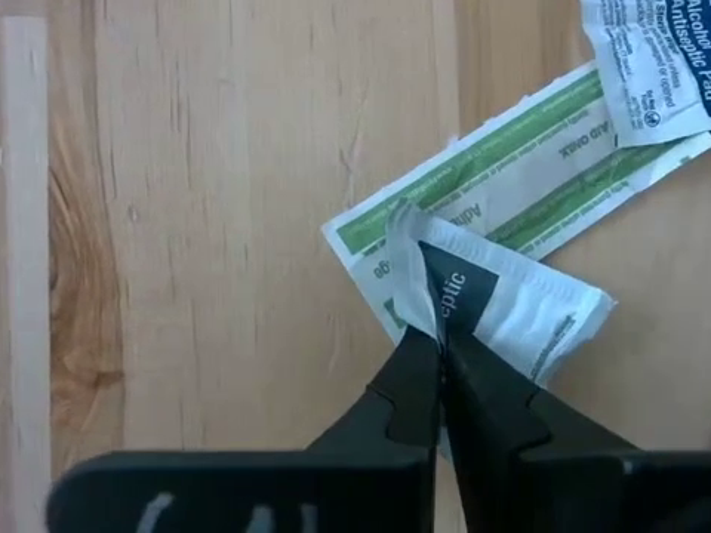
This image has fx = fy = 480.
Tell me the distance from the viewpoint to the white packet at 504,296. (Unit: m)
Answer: 0.11
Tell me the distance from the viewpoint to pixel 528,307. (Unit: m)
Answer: 0.11
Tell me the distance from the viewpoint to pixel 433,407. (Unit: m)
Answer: 0.07
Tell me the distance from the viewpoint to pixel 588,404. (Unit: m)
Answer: 0.11
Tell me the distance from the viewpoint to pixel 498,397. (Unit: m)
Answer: 0.07
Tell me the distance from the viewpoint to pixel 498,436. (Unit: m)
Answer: 0.06
